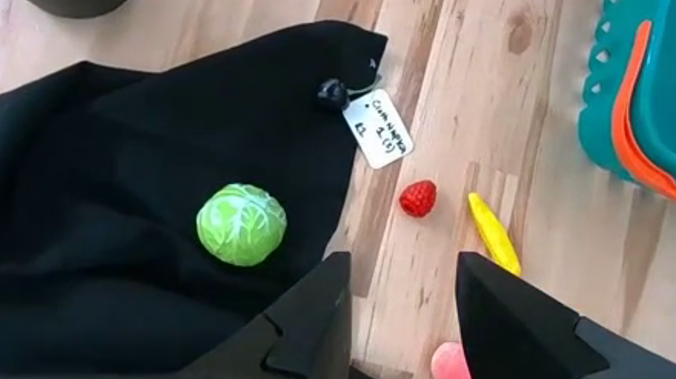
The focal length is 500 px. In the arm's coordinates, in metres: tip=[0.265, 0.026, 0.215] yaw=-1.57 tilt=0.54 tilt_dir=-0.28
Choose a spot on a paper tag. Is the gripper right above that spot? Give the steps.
Paper tag: pixel (384, 126)
Going straight down, the gripper lands at: (326, 277)
Gap right in the image ~ 0.039 m
Gap up in the image ~ 0.106 m
Image right, in the arm's axes = (cos(yaw), sin(yaw)) = (cos(-1.57), sin(-1.57)) = (0.001, -1.000)
Image up, in the arm's axes = (-sin(yaw), cos(yaw)) = (1.000, 0.001)
Move = gap right * image right + gap up * image up = 0.039 * (0.001, -1.000) + 0.106 * (1.000, 0.001) = (0.106, -0.039) m
Goal = tip + move = (0.265, 0.026) + (0.106, -0.039) = (0.371, -0.013) m
Length of the move = sqrt(0.106**2 + (-0.039)**2) = 0.113 m
Lined up (within 0.02 m)? 0.113 >= 0.02, so no
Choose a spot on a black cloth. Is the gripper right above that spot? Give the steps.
Black cloth: pixel (74, 174)
Going straight down, the gripper lands at: (326, 277)
Gap right in the image ~ -0.155 m
Gap up in the image ~ 0.061 m
Image right, in the arm's axes = (cos(yaw), sin(yaw)) = (cos(-1.57), sin(-1.57)) = (0.001, -1.000)
Image up, in the arm's axes = (-sin(yaw), cos(yaw)) = (1.000, 0.001)
Move = gap right * image right + gap up * image up = -0.155 * (0.001, -1.000) + 0.061 * (1.000, 0.001) = (0.061, 0.155) m
Goal = tip + move = (0.265, 0.026) + (0.061, 0.155) = (0.326, 0.181) m
Length of the move = sqrt(0.061**2 + 0.155**2) = 0.167 m
Lined up (within 0.02 m)? 0.167 >= 0.02, so no
